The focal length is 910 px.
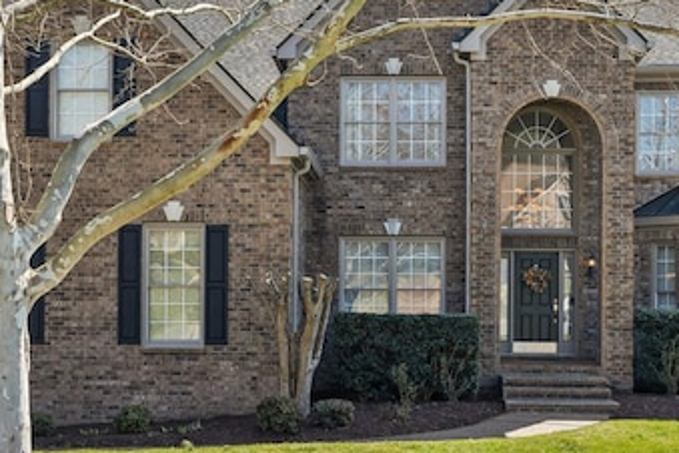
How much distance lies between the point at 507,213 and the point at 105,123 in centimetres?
1130

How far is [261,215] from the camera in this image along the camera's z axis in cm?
1359

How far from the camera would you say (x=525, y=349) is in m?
17.0

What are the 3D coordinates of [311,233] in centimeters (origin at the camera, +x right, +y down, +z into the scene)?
(-49, 12, 1584)

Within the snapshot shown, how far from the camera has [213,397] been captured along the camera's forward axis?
13489 mm

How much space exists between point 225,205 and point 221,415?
3119 millimetres

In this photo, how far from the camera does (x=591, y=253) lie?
1626cm

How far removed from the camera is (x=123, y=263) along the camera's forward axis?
1357 cm

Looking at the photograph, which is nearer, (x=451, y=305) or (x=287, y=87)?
(x=287, y=87)

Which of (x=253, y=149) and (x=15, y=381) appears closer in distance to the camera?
(x=15, y=381)

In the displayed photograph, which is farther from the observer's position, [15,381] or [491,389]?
[491,389]

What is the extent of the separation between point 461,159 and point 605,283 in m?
3.23

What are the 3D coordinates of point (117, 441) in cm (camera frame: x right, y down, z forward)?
(-290, 281, 1191)

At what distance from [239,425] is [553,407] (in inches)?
190

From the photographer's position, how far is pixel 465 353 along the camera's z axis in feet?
47.2

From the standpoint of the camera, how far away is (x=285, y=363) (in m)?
12.7

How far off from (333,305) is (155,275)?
3388 millimetres

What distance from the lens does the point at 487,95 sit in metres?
15.5

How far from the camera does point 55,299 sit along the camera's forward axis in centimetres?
1356

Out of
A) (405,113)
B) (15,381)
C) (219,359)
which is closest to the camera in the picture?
(15,381)

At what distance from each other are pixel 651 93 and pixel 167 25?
1017 cm

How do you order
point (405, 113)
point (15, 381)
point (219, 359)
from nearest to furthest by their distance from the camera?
1. point (15, 381)
2. point (219, 359)
3. point (405, 113)

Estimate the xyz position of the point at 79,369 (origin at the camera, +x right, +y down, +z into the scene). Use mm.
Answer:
(-3869, 2128, 13567)
